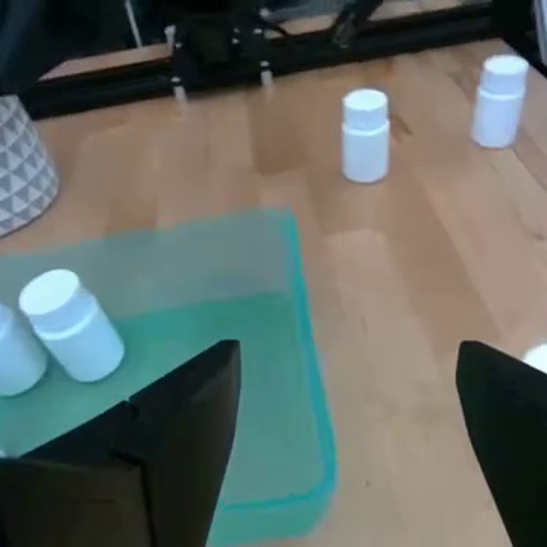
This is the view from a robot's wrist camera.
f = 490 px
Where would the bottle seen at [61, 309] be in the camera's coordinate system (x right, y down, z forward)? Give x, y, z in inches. (-5.1, 0.7, 11.0)
